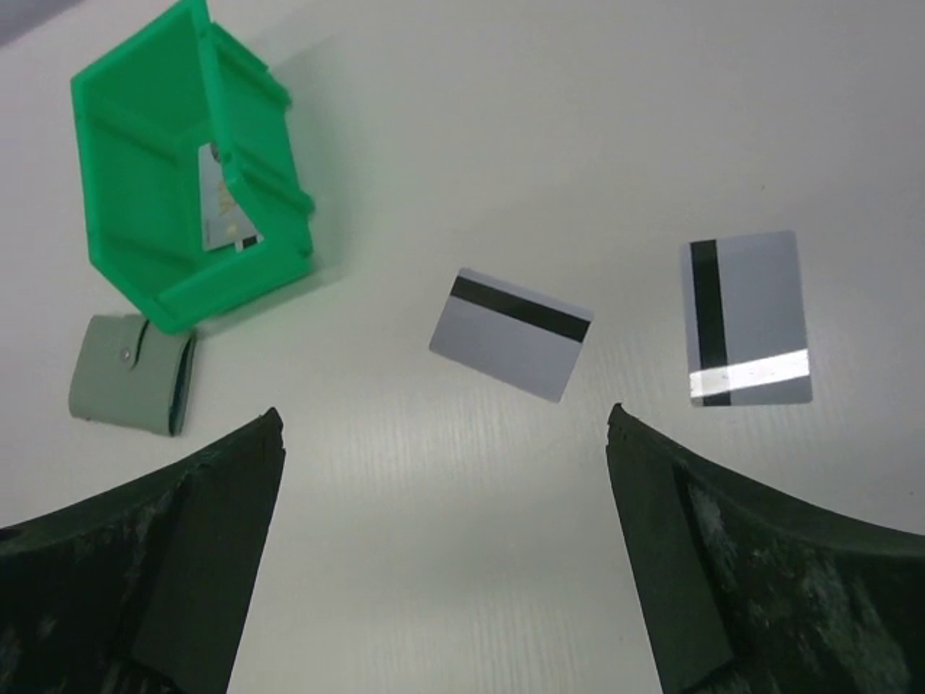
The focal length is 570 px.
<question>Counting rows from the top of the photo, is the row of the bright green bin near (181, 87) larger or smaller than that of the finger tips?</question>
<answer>Smaller</answer>
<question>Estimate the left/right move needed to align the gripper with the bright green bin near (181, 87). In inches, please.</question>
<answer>left by 7.7</answer>
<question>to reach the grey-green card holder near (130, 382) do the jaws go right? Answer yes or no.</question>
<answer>No</answer>
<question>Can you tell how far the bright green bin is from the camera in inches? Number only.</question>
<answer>15.9</answer>
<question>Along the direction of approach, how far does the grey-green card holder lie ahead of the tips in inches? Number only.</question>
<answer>6.5</answer>
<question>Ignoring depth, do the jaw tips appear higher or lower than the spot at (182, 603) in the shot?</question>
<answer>Higher</answer>
